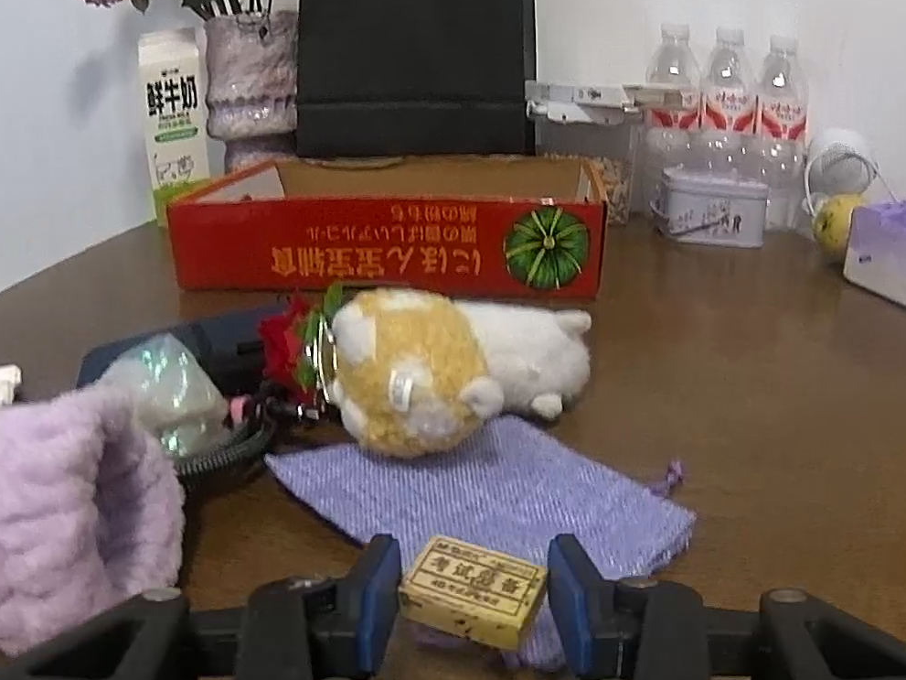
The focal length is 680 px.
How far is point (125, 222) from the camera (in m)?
0.932
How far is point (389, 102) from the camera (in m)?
0.675
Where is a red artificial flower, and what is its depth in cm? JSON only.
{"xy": [288, 344], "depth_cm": 30.9}
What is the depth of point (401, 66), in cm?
65.5
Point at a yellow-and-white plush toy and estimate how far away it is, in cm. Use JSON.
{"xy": [446, 370], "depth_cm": 24.0}
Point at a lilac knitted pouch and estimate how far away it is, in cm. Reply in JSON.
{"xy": [492, 491], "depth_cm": 25.5}
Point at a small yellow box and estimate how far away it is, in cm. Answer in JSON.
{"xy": [474, 591], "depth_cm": 14.2}
